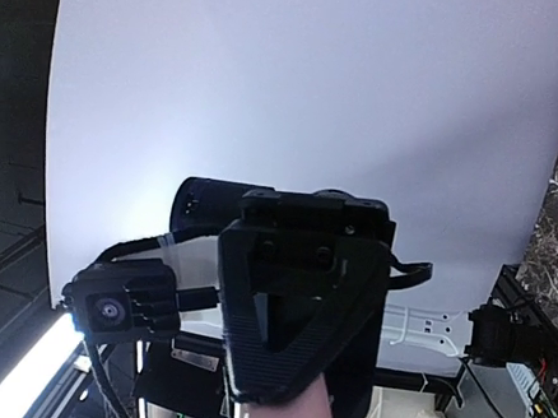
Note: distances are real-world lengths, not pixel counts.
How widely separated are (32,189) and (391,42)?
3.229 metres

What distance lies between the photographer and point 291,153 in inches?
29.13

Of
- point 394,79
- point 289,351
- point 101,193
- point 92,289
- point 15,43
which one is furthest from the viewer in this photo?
point 15,43

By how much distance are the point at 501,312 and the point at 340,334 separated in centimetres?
53.1

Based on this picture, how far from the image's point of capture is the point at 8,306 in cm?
284.8

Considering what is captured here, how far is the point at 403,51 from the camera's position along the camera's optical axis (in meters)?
0.669

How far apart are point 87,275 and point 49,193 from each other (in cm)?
72.7

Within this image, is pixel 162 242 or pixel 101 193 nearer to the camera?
pixel 162 242

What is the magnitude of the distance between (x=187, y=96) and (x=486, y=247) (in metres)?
0.606

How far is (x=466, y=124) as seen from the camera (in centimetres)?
69.1

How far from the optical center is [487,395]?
27.17 inches

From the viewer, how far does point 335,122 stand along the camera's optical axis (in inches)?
28.19

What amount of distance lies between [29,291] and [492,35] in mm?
3478

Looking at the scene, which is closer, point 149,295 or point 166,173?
point 149,295

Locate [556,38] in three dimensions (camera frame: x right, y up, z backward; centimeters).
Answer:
(47.9, 31.1, -62.4)

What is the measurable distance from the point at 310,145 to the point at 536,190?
42.8 cm

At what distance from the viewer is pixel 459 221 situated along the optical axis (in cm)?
74.6

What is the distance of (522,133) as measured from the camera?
26.88 inches

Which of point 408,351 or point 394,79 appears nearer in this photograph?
point 394,79

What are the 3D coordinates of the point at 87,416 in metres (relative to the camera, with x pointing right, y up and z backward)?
(-2.269, -2.336, -4.344)

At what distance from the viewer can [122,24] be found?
2.271 feet

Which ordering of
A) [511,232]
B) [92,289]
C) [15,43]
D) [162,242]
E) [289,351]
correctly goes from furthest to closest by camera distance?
1. [15,43]
2. [511,232]
3. [162,242]
4. [92,289]
5. [289,351]

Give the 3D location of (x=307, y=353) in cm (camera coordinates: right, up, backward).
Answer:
(0.8, -4.0, -11.7)
